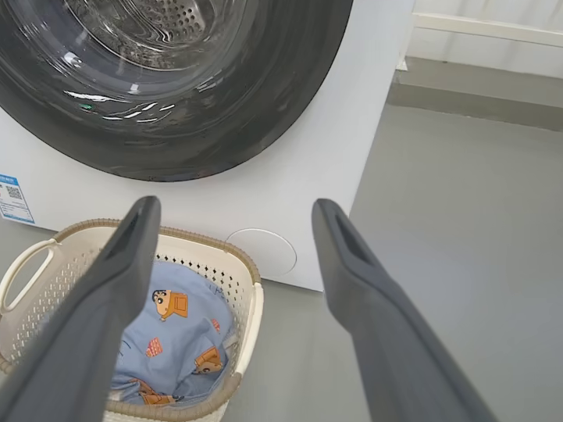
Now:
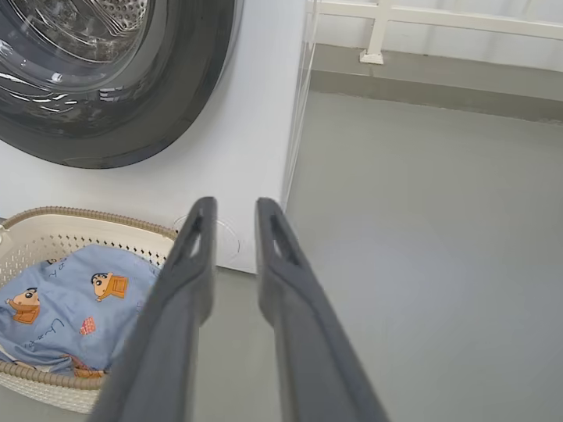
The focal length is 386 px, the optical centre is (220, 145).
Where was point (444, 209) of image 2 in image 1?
[482, 219]
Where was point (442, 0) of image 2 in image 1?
[464, 7]
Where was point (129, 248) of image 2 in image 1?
[183, 262]
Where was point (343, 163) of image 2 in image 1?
[377, 171]
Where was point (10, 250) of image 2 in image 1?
[61, 264]
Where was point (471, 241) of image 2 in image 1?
[513, 252]
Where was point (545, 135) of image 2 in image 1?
out of view
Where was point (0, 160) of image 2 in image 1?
[43, 168]
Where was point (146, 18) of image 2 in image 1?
[234, 26]
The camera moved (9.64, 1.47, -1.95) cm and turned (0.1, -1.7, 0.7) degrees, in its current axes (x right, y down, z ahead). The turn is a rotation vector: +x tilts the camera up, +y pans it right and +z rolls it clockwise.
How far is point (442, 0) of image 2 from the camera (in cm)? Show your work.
In image 1: (464, 7)
Lens distortion: too large to triangulate
Estimated depth ≈ 102.9 cm
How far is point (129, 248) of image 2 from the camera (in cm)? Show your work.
In image 1: (183, 262)
Lens distortion: small
With the camera's turn undone = (183, 262) rotated by (-0.1, 1.7, -0.7) degrees = (196, 263)
Disparity in x = 196 - 129 = 67 px
Pixels from centre = 196 - 220 = -24 px
Depth = (focal length · move right - pixels from centre · move ahead) / disparity = (386 · 9.64 - (-24) · (-1.95)) / 67 = (3721.04 - 46.8) / 67 = 3674.24 / 67 = 54.8 cm
